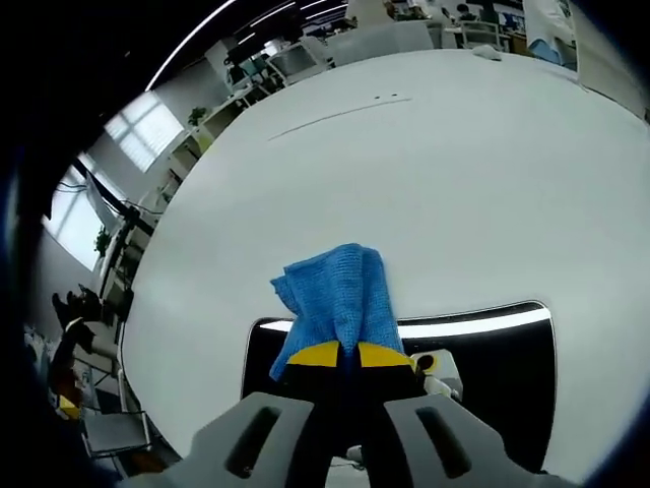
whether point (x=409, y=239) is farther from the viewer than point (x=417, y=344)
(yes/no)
Yes
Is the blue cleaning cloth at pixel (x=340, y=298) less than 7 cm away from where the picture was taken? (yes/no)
No
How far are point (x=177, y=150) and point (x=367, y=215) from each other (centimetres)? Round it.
505
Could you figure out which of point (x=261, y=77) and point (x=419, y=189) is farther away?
point (x=261, y=77)
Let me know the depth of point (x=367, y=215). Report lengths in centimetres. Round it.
19
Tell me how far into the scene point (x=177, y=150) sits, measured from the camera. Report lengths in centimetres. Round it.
326
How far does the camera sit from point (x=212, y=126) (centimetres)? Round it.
279
